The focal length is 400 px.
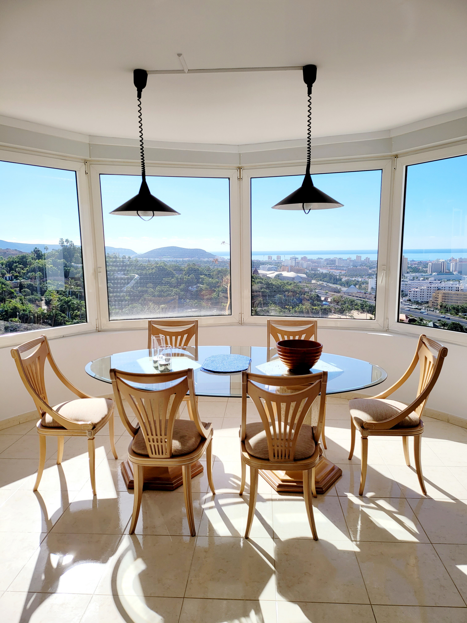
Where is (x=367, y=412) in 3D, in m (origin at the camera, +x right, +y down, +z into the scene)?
(0.87, 0.65, 2.58)

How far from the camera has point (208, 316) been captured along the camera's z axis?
4598mm

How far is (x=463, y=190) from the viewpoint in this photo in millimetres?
3465

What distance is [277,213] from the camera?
4.39m

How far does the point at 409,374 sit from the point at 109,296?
3.07 m

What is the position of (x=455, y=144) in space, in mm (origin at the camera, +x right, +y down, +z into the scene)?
(1918, -1447, 3443)

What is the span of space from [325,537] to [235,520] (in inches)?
20.0

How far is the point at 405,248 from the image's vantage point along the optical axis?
393cm

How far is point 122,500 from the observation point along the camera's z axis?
8.23 ft

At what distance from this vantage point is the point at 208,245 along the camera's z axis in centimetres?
451

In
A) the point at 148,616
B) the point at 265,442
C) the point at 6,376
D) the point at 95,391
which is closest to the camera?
the point at 148,616

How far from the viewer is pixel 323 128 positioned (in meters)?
3.68

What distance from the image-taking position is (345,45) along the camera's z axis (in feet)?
7.14

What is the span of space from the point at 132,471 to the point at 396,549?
1.70m

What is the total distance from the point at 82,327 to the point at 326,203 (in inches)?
113

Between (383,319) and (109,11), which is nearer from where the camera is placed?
(109,11)

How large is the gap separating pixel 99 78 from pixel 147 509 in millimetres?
2711

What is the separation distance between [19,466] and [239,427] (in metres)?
1.75

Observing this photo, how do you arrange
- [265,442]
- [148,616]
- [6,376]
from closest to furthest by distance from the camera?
[148,616]
[265,442]
[6,376]

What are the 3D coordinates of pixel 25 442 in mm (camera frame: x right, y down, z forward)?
(-1712, 1078, 3281)

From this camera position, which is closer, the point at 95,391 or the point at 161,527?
the point at 161,527

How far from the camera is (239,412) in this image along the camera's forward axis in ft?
12.9
